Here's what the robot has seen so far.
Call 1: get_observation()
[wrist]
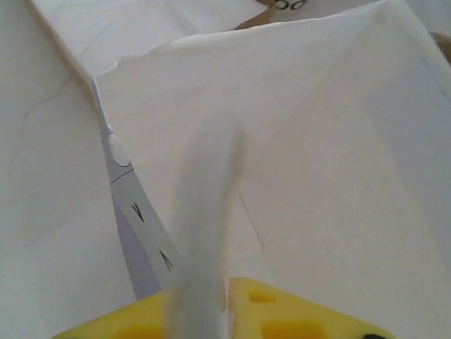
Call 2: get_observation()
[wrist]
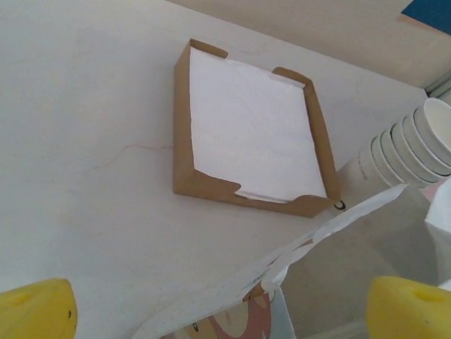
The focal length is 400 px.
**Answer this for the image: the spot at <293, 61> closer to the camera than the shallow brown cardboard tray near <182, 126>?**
nope

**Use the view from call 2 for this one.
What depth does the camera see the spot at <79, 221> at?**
It's about 0.39 m away.

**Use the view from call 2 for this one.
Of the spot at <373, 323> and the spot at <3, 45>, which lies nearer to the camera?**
The spot at <373, 323>.

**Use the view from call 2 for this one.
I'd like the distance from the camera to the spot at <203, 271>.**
Looks like 0.43 m.

